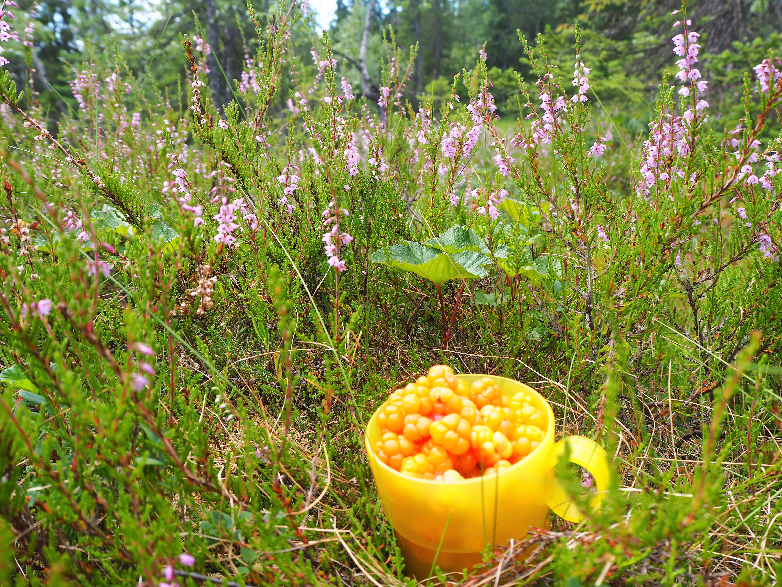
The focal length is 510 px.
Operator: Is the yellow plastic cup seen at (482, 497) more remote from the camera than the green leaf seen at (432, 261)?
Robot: No.
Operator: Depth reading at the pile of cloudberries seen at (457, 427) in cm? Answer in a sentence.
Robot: It's 22.5 centimeters away.
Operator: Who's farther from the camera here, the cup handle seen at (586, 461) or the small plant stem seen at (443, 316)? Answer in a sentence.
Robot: The small plant stem is further.
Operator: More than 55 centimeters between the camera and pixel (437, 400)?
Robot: No.
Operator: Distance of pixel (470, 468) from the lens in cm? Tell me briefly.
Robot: About 23.0 centimeters.
